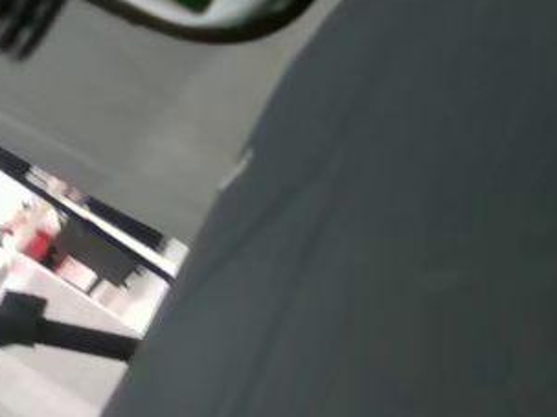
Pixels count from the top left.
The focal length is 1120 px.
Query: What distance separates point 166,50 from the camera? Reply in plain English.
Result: Measured from the camera, point 166,50 is 1.92 m away.
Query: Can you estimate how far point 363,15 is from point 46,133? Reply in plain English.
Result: The vector from point 46,133 to point 363,15 has a length of 1.44 m.
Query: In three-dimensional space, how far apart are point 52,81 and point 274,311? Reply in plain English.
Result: As the crow flies, point 52,81 to point 274,311 is 1.63 m.
